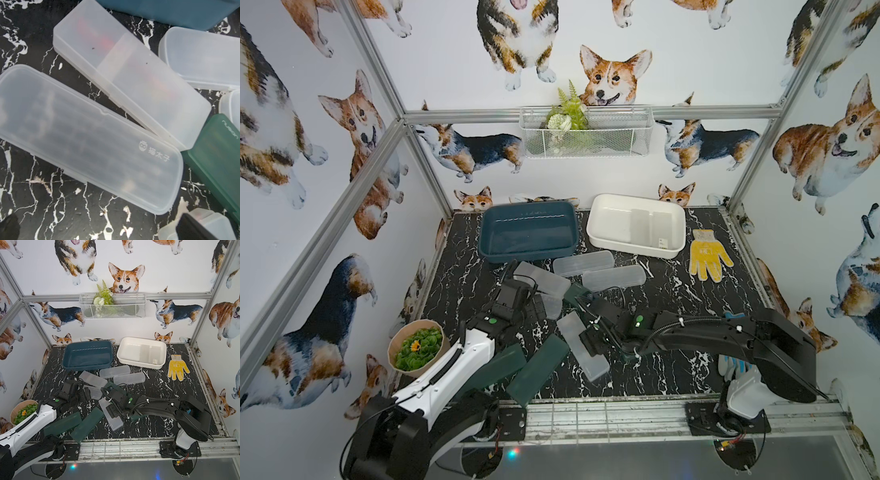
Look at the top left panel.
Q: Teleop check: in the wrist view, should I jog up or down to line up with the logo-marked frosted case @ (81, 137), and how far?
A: Up 0.1 inches.
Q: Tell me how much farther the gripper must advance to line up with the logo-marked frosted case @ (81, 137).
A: Approximately 3.6 inches.
